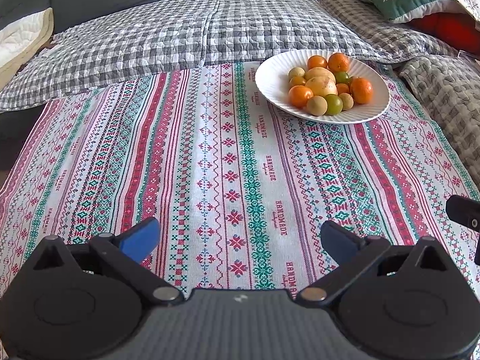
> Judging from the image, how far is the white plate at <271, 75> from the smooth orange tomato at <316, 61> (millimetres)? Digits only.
82
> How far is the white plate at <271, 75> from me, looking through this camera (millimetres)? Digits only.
390
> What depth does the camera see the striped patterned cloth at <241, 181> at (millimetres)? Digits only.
296
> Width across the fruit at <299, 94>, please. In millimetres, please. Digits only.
29
